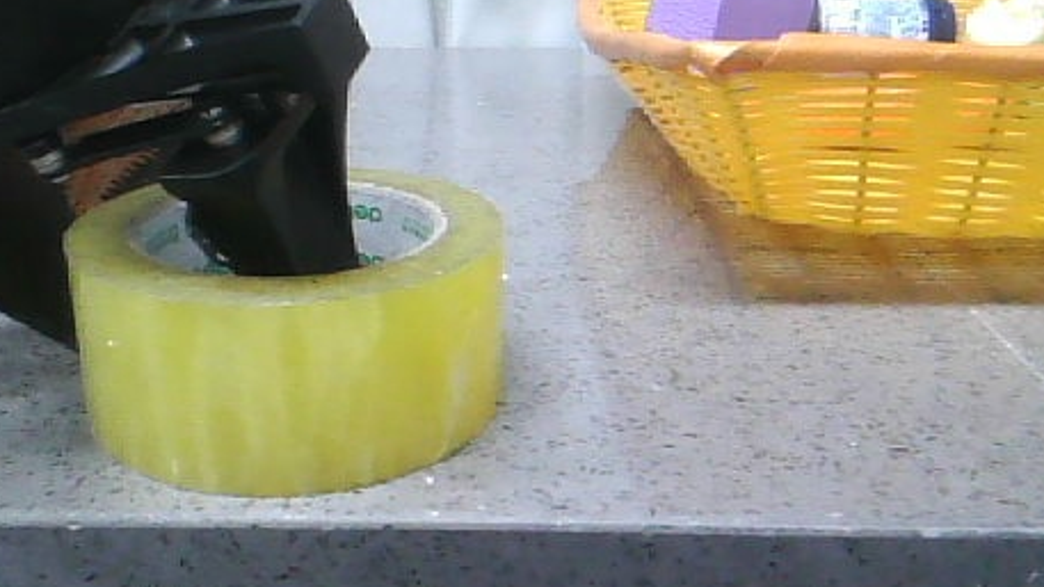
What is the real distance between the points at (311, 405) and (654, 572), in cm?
8.6
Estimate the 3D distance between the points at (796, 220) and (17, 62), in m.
0.241
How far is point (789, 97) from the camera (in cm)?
33.1
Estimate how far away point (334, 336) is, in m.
0.247
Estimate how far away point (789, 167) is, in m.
0.345
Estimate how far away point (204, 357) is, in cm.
24.6
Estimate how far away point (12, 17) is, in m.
0.227
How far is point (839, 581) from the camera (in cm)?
25.4
